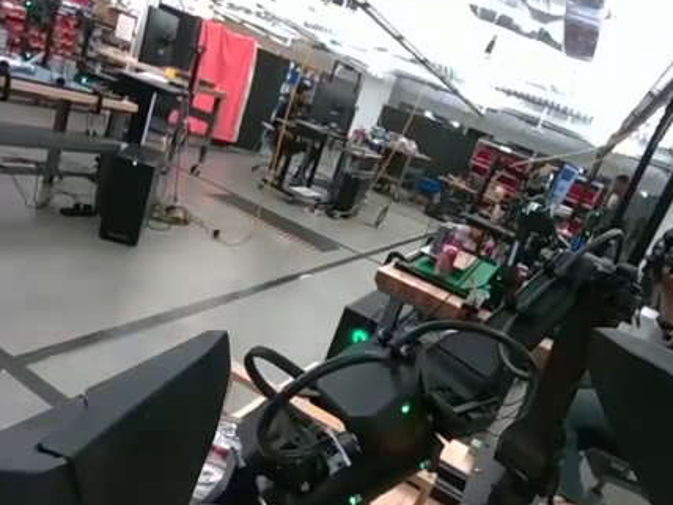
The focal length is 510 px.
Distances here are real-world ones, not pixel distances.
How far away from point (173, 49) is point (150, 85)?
648mm

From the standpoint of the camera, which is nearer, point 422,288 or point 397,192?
point 422,288

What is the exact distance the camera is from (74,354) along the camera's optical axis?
7.187 feet

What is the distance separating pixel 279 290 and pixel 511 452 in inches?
118.47

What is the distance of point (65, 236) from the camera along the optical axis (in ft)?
10.826

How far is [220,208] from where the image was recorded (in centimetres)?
508.1

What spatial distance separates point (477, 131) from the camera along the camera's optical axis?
5.378 m

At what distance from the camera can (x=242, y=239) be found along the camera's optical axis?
4383mm

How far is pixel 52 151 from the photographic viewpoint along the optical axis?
11.878 ft

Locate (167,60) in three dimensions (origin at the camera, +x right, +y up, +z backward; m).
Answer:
(-1.374, 1.569, -4.283)

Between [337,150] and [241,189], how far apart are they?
1149 millimetres

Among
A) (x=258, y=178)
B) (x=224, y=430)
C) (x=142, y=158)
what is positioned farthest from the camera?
(x=258, y=178)

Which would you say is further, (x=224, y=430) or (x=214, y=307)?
(x=214, y=307)

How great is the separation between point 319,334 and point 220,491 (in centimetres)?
273.9

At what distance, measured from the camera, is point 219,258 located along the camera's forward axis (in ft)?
12.459

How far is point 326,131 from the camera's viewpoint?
5546 mm

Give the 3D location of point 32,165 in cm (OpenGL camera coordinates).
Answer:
(-200.7, 57.1, -349.4)
